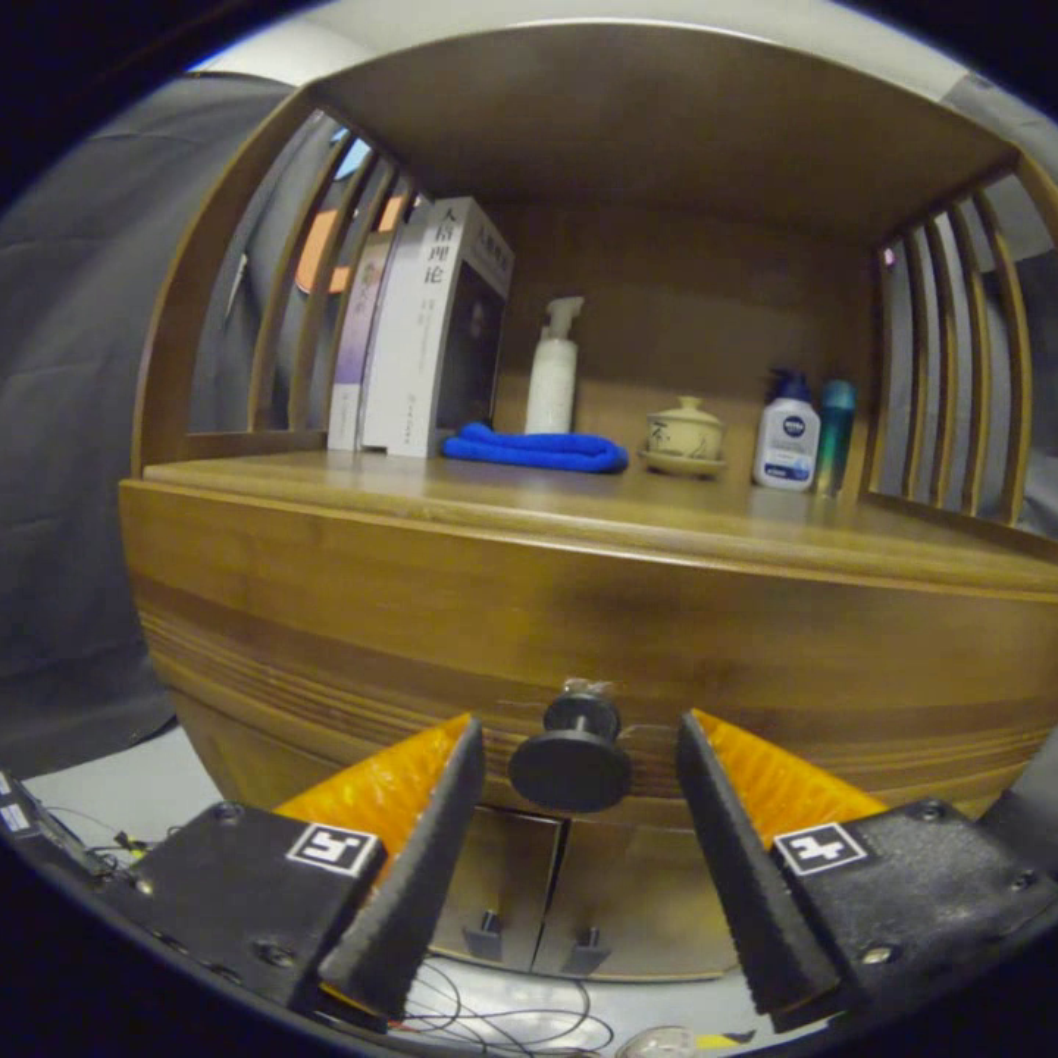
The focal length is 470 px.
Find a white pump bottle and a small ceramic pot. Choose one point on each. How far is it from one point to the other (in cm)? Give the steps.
White pump bottle: pixel (553, 369), depth ≈ 42.4 cm
Small ceramic pot: pixel (684, 431), depth ≈ 39.3 cm
Gap across the image ≈ 14.0 cm
Depth gap = 42.4 − 39.3 = 3.1 cm
Total distance = √(gap across the image² + depth gap²) = √(14.0² + 3.1²) = 14.3 cm
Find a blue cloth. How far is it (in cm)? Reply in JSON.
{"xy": [585, 453], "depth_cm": 35.3}
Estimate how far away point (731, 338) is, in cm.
44.0
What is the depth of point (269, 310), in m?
0.242
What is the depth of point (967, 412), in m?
0.275
